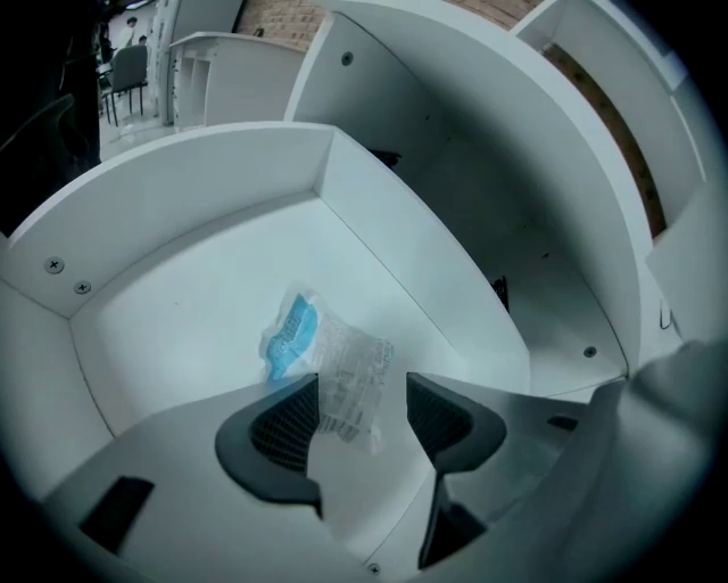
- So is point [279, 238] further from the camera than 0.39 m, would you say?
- No
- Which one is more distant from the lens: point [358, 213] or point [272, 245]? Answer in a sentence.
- That's point [358, 213].
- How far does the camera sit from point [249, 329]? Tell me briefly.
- Roughly 0.116 m from the viewpoint.
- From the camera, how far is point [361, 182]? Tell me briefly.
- Close to 0.172 m.
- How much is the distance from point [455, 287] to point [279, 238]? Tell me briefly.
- approx 0.191 m
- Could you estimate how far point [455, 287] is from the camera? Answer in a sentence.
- I'd say 0.172 m.
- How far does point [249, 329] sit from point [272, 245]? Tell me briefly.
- About 0.084 m.
